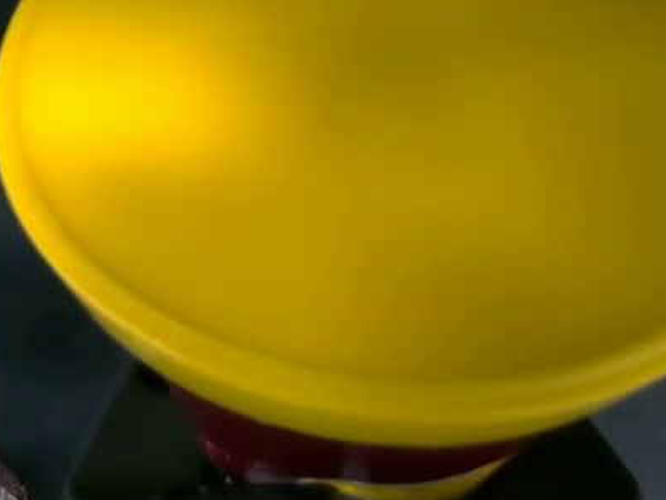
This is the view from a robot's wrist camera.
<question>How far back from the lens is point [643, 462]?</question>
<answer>I'd estimate 32 centimeters.</answer>
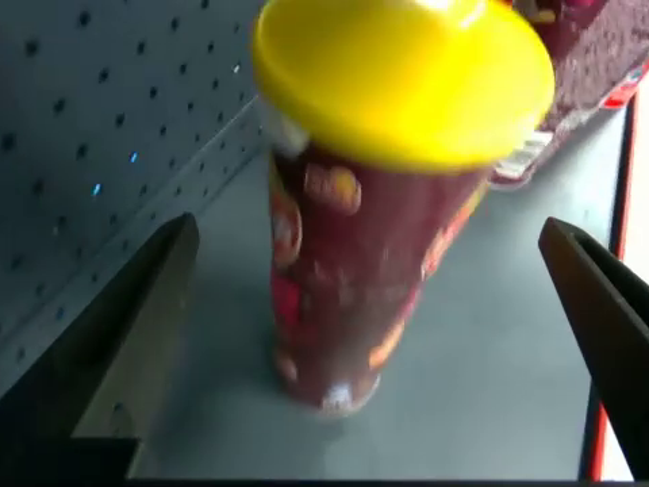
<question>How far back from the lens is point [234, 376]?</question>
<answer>I'd estimate 26 centimeters.</answer>
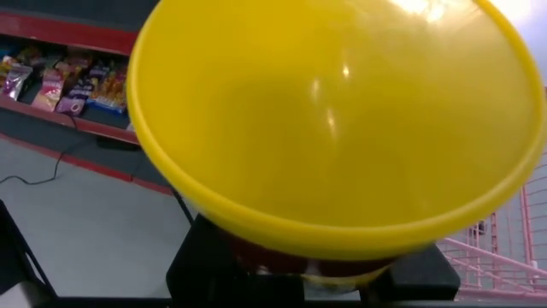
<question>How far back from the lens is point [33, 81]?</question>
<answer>I'd estimate 107 centimeters.</answer>
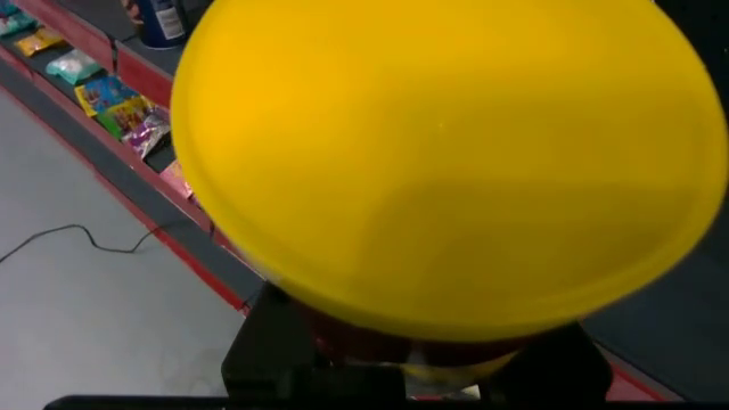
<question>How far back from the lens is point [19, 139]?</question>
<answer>I'd estimate 153 centimeters.</answer>
